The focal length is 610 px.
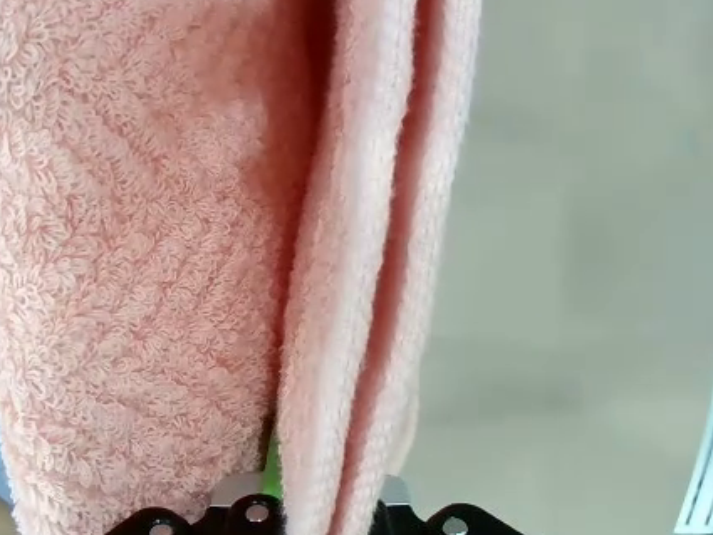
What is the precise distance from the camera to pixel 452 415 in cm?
52.2

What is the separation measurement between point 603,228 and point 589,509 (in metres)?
0.26

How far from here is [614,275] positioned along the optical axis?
18.87 inches

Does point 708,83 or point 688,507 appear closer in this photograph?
point 708,83

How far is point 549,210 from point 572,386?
0.15 meters

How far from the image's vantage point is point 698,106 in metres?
0.44

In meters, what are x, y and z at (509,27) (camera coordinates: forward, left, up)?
(0.462, -0.126, 0.195)

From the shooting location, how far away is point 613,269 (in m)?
0.48

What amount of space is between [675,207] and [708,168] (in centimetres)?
4.6

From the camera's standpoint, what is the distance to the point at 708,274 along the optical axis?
46.4cm

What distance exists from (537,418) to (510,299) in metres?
0.11

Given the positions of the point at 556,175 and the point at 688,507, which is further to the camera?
the point at 688,507

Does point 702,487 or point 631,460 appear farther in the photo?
point 702,487

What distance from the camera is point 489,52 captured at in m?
0.47

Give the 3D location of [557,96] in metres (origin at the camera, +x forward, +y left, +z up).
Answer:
(0.464, -0.164, 0.138)

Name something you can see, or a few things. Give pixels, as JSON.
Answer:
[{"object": "towel", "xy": [218, 197]}]

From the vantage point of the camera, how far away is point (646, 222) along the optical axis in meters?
0.47

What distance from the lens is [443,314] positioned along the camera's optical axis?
509mm
